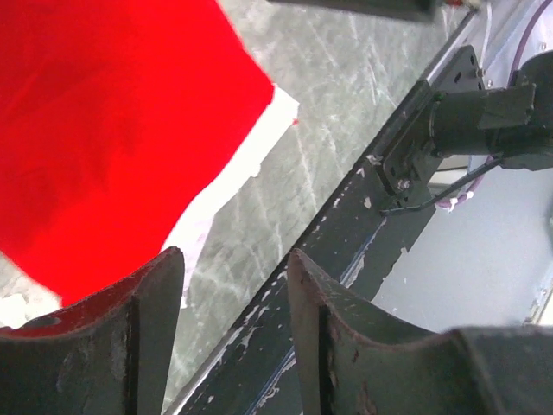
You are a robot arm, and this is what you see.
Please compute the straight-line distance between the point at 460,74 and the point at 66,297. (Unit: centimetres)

43.5

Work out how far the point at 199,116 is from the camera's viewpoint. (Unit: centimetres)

23.6

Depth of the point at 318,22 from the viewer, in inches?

11.8

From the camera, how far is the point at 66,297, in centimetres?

20.1

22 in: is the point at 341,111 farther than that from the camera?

no

